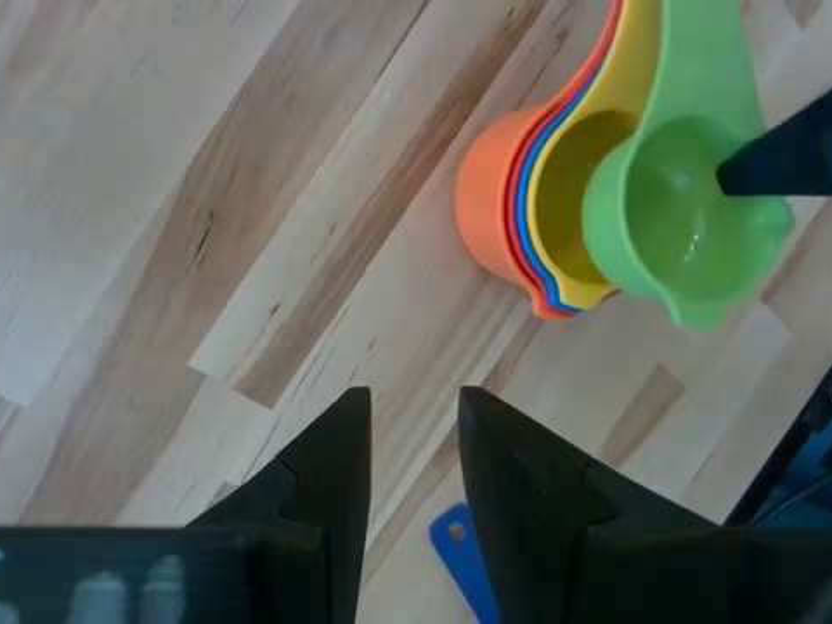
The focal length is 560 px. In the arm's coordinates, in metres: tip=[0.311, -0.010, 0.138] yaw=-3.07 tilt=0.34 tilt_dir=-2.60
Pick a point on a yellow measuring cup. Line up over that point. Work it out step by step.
Yellow measuring cup: at (602, 122)
Going straight down, the gripper lands at: (290, 296)
Error right in the picture ~ 0.109 m
Error up in the picture ~ 0.071 m
Picture right, in the arm's axes = (cos(yaw), sin(yaw)) = (cos(-3.07), sin(-3.07)) = (-0.997, -0.072)
Picture up, in the arm's axes = (-sin(yaw), cos(yaw)) = (0.072, -0.997)
Move = error right * picture right + error up * picture up = 0.109 * (-0.997, -0.072) + 0.071 * (0.072, -0.997) = (-0.104, -0.079) m
Target = tip + move = (0.311, -0.010) + (-0.104, -0.079) = (0.207, -0.089) m
Distance to move = sqrt((-0.104)**2 + (-0.079)**2) = 0.131 m
Lined up to begin with (within 0.02 m)? 0.131 >= 0.02, so no
